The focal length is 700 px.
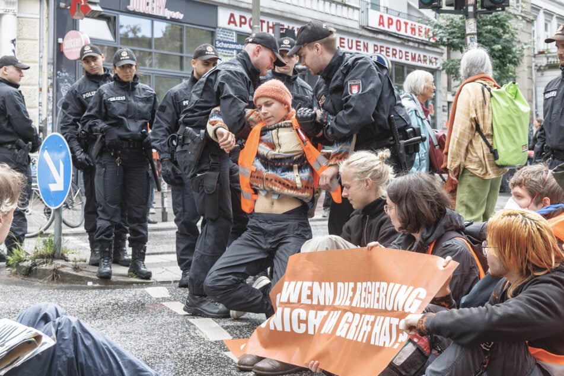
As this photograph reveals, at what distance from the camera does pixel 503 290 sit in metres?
2.80

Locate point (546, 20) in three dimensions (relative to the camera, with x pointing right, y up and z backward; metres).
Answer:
(15.30, 9.69, -40.22)

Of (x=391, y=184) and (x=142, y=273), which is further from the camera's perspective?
(x=142, y=273)

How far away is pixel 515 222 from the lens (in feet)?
8.66

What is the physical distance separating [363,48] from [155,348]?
22261mm

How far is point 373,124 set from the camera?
4.79 m

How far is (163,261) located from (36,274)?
1.46 meters

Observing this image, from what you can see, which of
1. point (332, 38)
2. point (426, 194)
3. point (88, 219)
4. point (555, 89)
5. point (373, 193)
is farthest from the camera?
point (88, 219)

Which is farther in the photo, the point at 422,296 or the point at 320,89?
the point at 320,89

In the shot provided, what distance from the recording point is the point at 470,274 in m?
3.21

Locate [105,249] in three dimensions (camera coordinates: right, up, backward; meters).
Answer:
(-1.65, -0.58, -6.52)

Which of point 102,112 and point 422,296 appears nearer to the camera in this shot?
point 422,296

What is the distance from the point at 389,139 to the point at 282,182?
90 centimetres

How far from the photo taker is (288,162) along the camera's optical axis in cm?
454

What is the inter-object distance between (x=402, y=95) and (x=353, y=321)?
12.2ft

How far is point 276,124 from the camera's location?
4598mm

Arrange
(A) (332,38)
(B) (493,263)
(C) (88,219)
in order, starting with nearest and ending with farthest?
(B) (493,263) < (A) (332,38) < (C) (88,219)

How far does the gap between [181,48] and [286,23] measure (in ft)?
15.8

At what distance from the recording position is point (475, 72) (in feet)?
19.1

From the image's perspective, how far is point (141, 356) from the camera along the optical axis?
4.11 m

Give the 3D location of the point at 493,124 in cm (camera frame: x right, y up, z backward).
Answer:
(169, 50, -555)

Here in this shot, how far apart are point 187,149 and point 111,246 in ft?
5.29

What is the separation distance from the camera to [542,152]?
6539 mm
